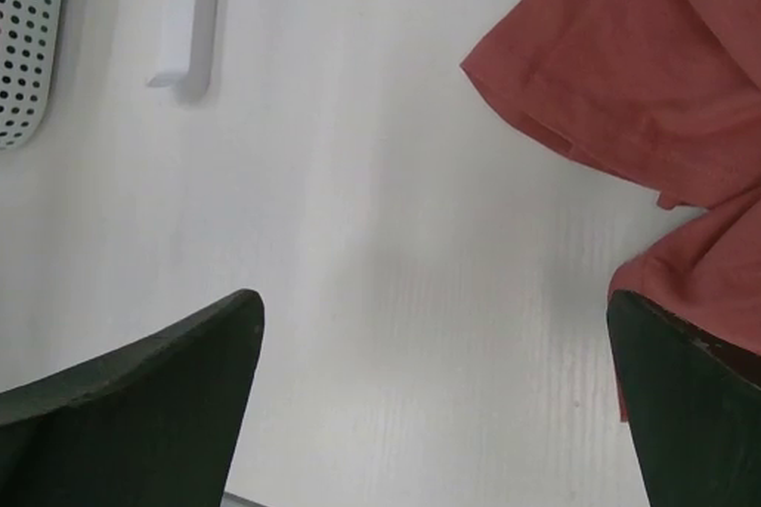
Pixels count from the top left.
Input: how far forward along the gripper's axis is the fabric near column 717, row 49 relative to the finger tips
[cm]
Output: roughly 14.6 cm
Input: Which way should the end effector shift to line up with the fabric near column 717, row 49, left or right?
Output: right
